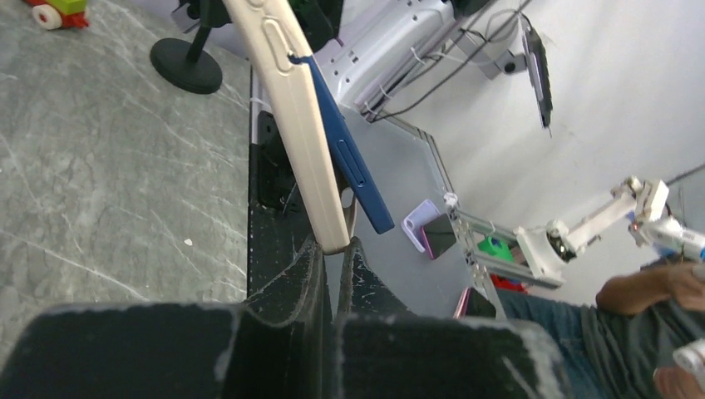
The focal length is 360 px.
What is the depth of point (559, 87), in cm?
119.1
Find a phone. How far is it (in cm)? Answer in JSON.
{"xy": [436, 230], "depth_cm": 74.2}
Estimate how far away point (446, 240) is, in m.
0.76
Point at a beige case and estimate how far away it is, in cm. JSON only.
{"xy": [265, 22], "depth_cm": 9.6}
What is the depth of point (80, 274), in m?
0.33
